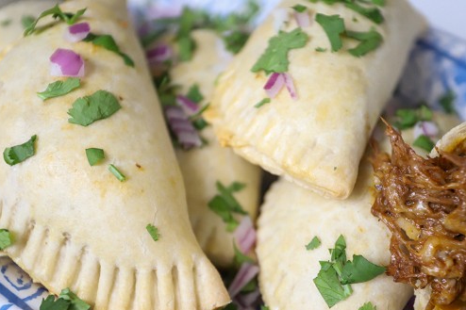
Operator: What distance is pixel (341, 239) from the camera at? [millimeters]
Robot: 359mm.
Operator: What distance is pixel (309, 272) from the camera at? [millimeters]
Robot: 362mm.
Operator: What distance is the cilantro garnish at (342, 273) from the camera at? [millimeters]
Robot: 352mm.
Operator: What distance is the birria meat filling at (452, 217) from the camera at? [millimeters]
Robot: 313mm.
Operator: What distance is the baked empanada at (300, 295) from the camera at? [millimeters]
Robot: 361mm.
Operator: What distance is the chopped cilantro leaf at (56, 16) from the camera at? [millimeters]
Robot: 383mm.
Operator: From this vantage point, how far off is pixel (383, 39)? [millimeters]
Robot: 398mm.
